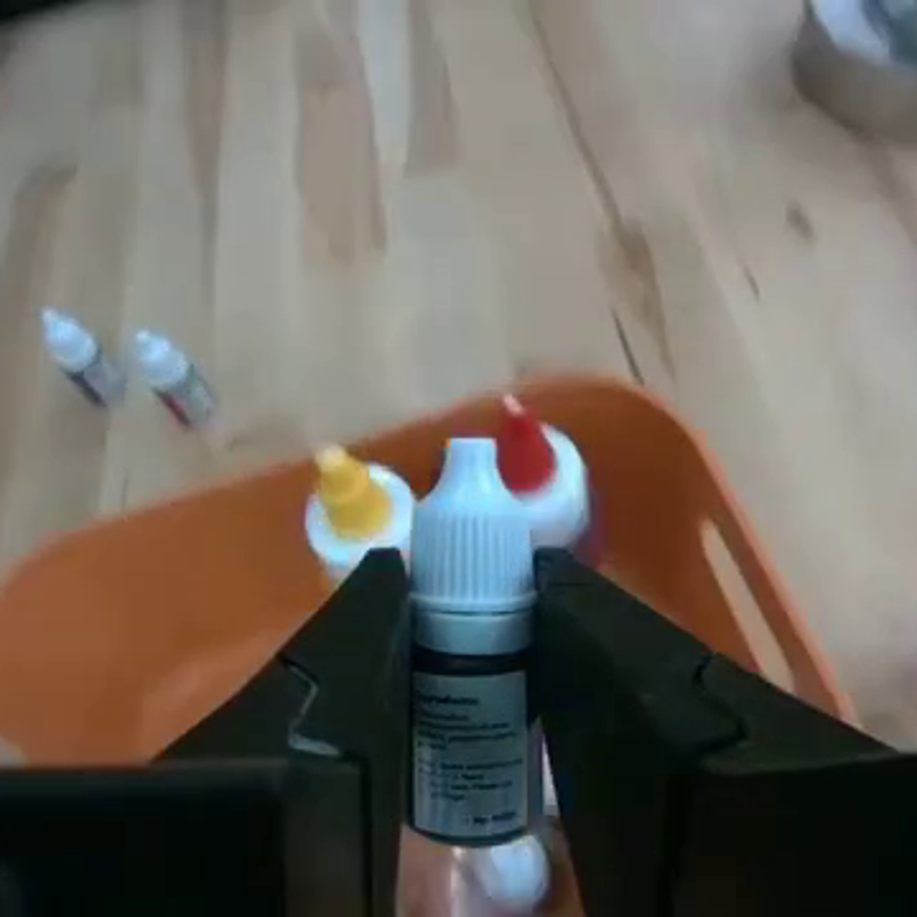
**Question:** How far into the scene is the white-capped bottle at 467,640, counting from the camera?
[1] 4.4 cm [2] 6.4 cm [3] 3.0 cm [4] 9.4 cm
**Answer:** [4] 9.4 cm

**Question:** lateral delta fingertips to the white-capped bottle at 467,640
**Answer:** 0.4 cm left.

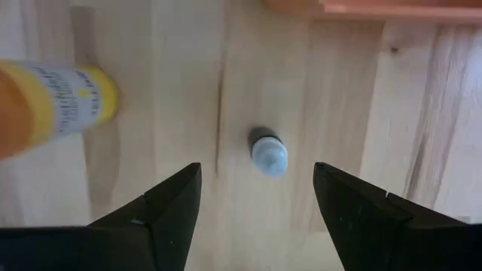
**Question:** How far into the scene is the yellow bottle at 53,102, counting from the camera?
[1] 6.3 cm [2] 9.1 cm
**Answer:** [2] 9.1 cm

**Question:** lateral delta fingertips to the yellow bottle at 53,102
[1] 8.0 cm right [2] 8.0 cm left
**Answer:** [2] 8.0 cm left

